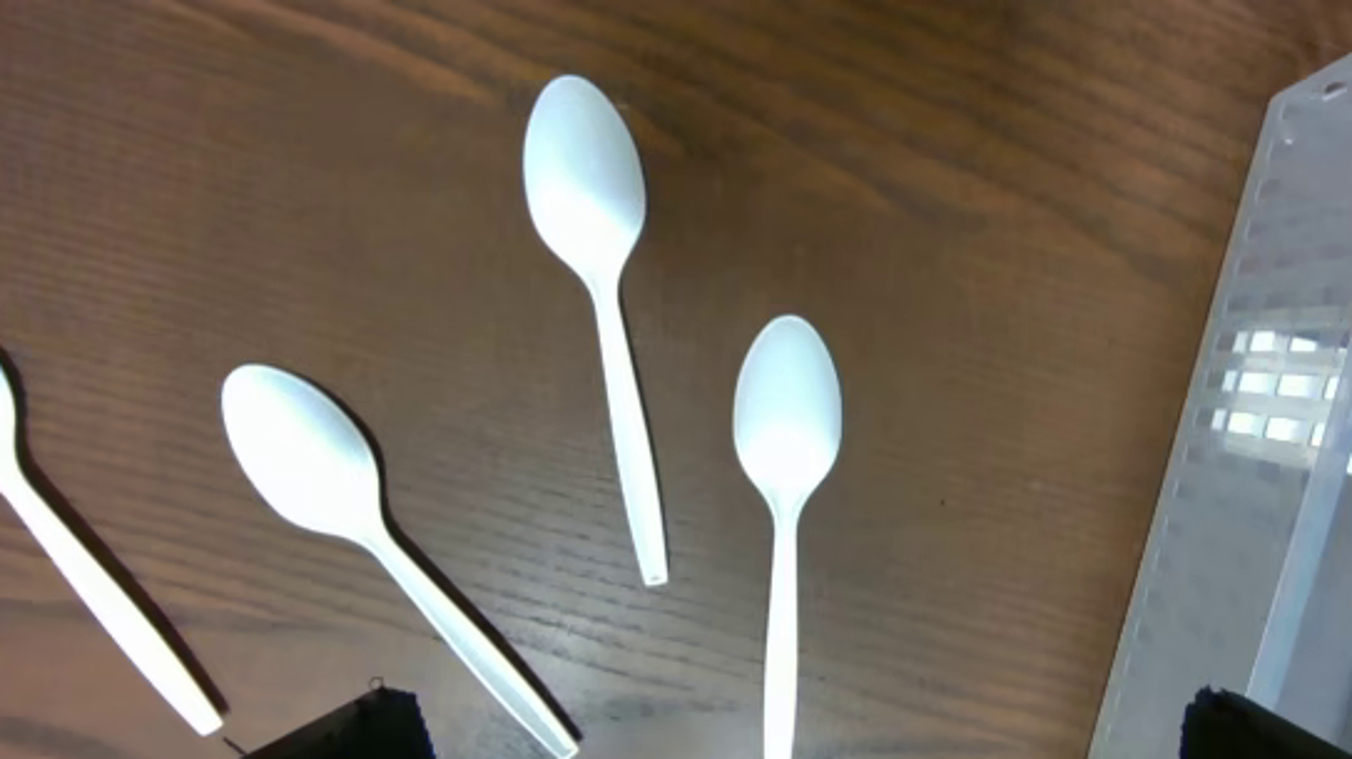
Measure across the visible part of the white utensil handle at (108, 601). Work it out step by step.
Physical span ≈ 10.0 cm
Endpoints: (8, 483), (215, 728)
Apparent span = √((215 - 8)² + (728 - 483)²) = 321 px
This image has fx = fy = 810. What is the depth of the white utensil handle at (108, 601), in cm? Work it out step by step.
Distance from the camera = focal length × physical span / apparent span = 810 × 10.0 / 321 = 25.2 cm
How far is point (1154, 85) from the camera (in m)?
0.283
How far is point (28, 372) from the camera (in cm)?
25.0
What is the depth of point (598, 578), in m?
0.281
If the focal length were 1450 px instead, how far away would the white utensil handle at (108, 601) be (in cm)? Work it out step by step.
Distance from the camera = focal length × physical span / apparent span = 1450 × 10.0 / 321 = 45.2 cm
